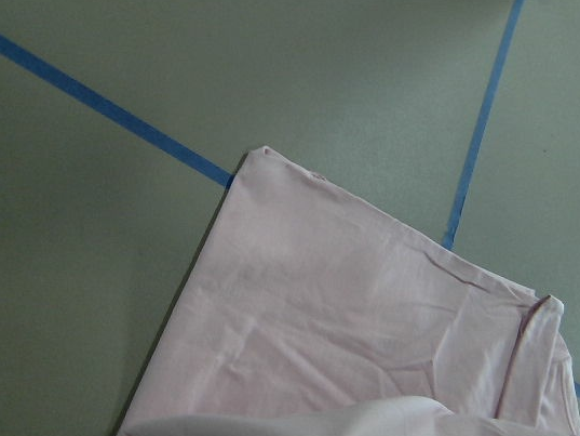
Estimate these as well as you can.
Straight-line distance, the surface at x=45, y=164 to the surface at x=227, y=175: 4.1 inches.
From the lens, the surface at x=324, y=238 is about 13.6 inches away.
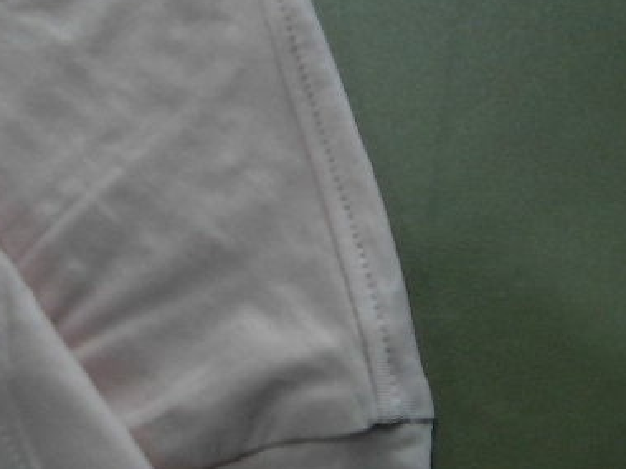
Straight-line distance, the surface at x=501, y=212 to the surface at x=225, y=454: 3.0 inches.
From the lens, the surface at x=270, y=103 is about 6.6 inches away.
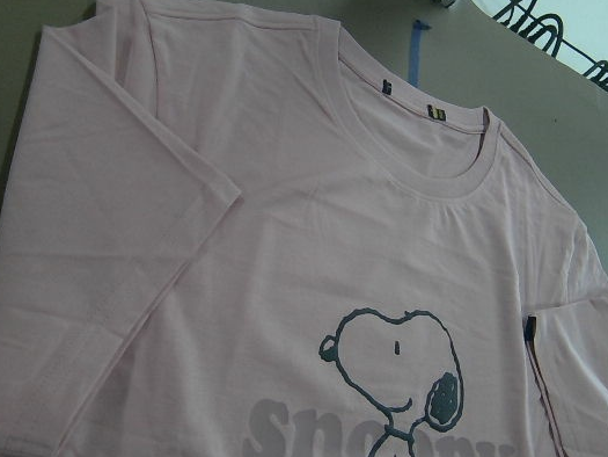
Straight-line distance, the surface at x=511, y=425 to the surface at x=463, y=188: 7.2 inches.
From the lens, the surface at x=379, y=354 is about 13.8 inches away.
